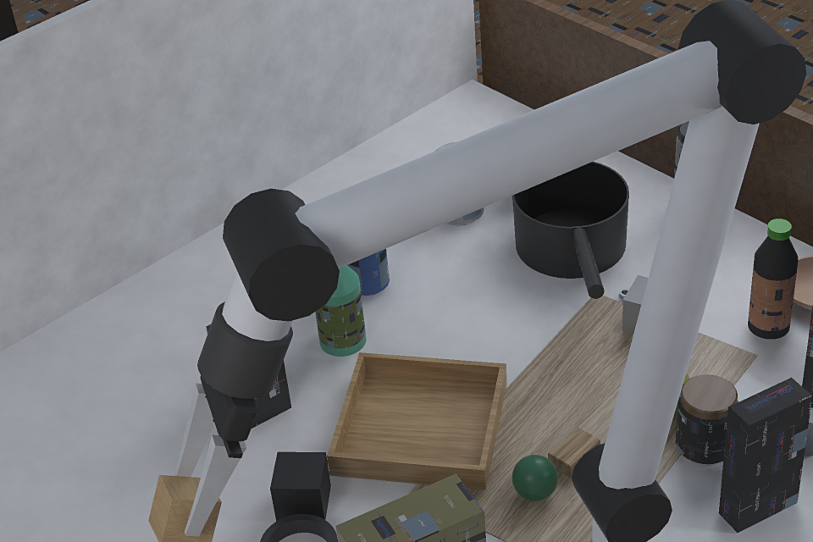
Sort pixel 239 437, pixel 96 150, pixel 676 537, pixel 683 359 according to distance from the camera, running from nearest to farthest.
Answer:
pixel 239 437
pixel 683 359
pixel 676 537
pixel 96 150

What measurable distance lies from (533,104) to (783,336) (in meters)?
0.726

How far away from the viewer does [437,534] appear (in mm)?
1692

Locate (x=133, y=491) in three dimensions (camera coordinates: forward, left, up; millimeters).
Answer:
(1899, 349, -282)

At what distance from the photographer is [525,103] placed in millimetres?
2596

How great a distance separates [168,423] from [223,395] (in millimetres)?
705

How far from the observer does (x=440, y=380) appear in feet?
6.593

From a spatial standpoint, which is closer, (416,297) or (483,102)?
(416,297)

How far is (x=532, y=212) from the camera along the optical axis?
7.429ft

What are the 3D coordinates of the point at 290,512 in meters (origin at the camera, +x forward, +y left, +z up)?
(1.828, 0.142, -0.298)

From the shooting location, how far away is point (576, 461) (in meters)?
1.852

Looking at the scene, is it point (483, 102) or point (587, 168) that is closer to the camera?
point (587, 168)

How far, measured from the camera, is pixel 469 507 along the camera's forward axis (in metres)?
1.714

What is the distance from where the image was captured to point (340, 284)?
199.9 centimetres

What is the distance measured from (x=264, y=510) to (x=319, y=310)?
30.4cm

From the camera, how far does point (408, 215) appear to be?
1.256 meters

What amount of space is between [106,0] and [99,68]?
9.5 cm
